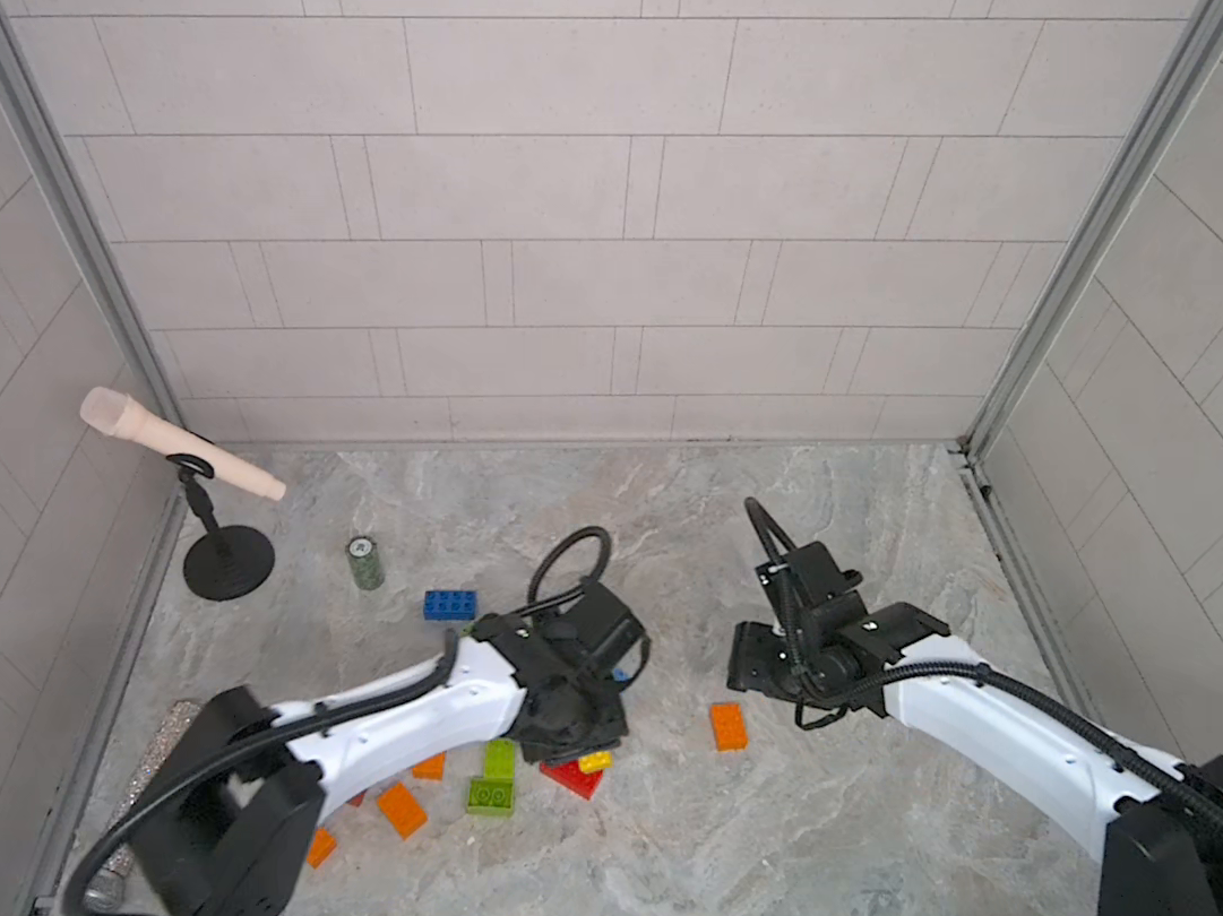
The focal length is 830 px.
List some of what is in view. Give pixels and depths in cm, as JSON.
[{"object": "orange lego brick", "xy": [404, 812], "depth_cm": 86.2}, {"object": "beige microphone", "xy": [110, 407], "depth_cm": 84.5}, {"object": "lime lego brick upside down", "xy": [488, 794], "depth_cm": 86.6}, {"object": "green battery cell", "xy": [364, 562], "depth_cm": 101.4}, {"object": "black microphone stand", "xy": [230, 561], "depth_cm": 105.9}]
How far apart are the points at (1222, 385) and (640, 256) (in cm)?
61.7
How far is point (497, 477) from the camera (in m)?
1.176
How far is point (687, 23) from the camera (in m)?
0.821
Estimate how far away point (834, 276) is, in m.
1.044
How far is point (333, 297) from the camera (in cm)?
106.8
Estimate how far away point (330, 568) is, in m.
1.068
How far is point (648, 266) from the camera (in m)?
1.024
